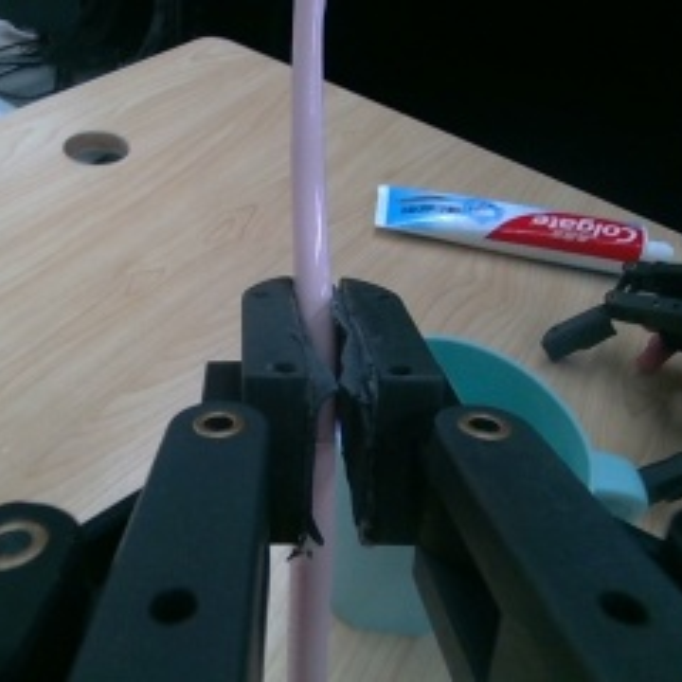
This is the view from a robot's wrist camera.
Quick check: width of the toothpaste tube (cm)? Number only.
3.5
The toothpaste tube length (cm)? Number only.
20.8
